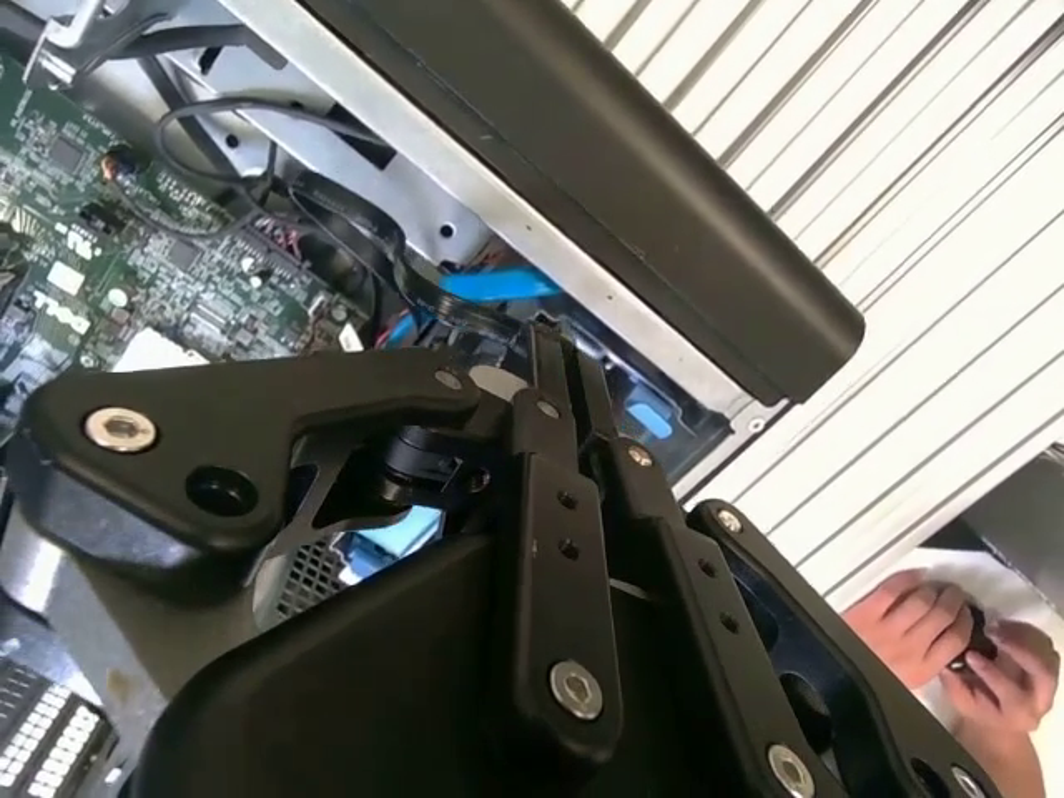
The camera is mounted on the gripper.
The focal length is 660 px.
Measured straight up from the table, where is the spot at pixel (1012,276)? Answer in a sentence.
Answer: The spot at pixel (1012,276) is 0.0 cm above the table.
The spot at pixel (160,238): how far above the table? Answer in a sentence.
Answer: Measured up from the table, the spot at pixel (160,238) is at 1.5 cm.
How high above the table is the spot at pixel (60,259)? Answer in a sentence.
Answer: The spot at pixel (60,259) is 1.7 cm above the table.
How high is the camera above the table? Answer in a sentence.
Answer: The lens's height over the table is 32.8 cm.
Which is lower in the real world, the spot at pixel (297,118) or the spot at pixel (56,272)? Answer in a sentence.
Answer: The one that's lower is the spot at pixel (56,272).
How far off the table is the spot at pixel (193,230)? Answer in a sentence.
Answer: The spot at pixel (193,230) is 1.5 cm above the table.
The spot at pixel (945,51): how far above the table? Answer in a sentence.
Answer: Relative to the table, the height of the spot at pixel (945,51) is 0.0 cm.
